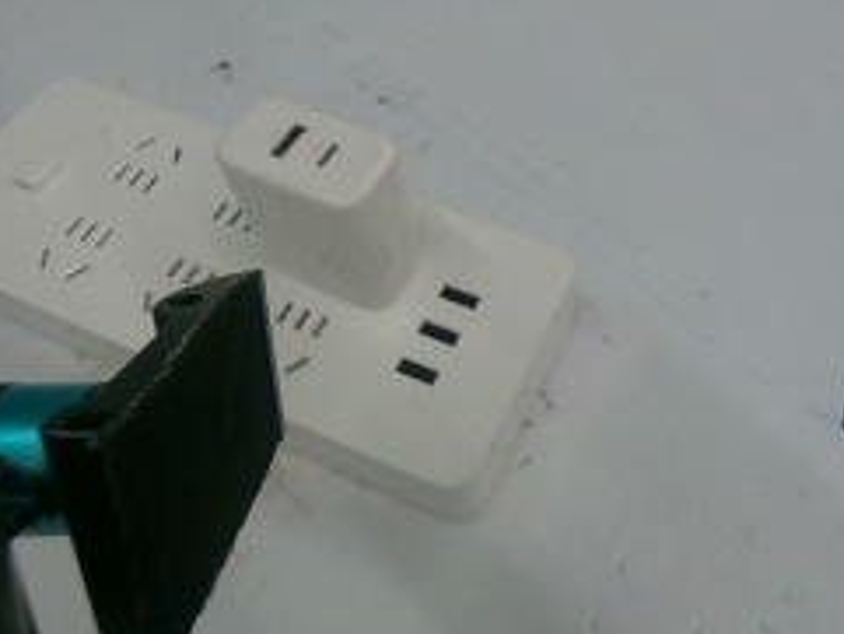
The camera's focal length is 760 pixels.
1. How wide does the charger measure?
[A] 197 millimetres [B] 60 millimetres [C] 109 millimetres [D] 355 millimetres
B
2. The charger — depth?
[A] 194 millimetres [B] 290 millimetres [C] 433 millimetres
A
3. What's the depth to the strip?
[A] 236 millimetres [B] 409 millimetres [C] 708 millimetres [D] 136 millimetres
A
